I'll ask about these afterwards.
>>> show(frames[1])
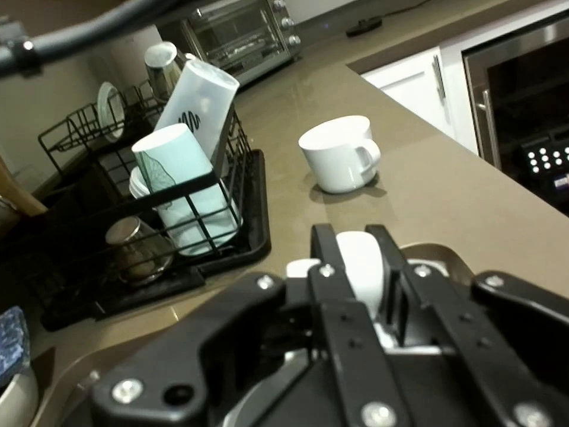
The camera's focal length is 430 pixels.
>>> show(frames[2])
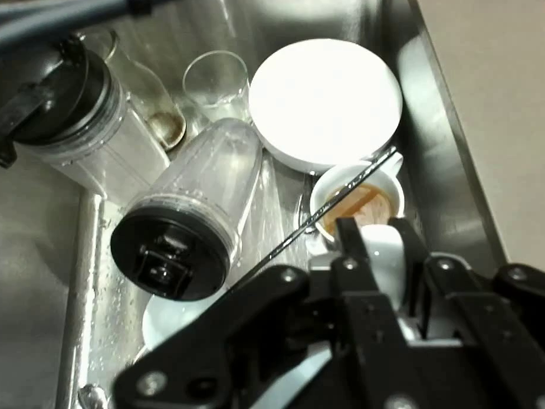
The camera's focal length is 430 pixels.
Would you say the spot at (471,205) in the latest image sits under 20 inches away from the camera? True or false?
True

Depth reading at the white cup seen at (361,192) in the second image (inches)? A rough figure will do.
17

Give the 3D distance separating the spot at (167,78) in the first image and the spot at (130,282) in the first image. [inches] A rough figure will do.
11

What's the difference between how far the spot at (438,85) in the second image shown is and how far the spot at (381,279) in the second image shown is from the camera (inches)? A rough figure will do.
7

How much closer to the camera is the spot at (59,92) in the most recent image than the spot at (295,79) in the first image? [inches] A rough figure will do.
42

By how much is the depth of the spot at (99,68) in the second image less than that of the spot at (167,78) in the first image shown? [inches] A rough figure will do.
9

